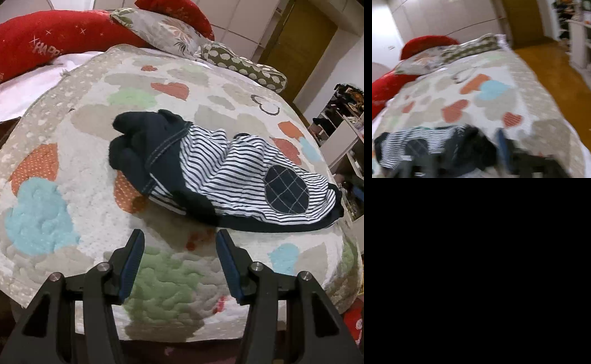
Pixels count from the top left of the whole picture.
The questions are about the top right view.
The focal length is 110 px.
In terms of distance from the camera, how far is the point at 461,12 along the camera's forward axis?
1.668 metres

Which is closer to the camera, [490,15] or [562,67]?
[562,67]

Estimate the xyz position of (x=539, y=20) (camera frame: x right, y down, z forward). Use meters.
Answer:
(1.516, -1.848, 2.102)

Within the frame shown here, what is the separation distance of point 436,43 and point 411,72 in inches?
14.13

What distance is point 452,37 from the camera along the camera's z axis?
1.977 metres

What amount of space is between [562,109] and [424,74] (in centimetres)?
120.8

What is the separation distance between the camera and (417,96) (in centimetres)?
47.7

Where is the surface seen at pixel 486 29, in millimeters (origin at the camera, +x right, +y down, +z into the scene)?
(110, -1181, 1882)

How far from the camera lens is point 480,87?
34.8cm

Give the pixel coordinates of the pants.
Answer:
[413, 142]

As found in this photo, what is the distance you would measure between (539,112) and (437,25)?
91.71 inches

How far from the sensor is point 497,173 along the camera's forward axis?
0.136 m

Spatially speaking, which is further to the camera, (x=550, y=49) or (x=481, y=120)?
(x=550, y=49)

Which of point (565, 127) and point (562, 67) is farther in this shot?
point (562, 67)

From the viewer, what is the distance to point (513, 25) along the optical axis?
7.337 feet

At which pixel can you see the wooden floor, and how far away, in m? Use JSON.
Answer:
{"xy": [567, 95], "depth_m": 0.846}

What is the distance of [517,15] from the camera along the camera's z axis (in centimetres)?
207.1

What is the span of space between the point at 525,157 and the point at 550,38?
3.060 metres

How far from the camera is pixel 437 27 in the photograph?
1825mm
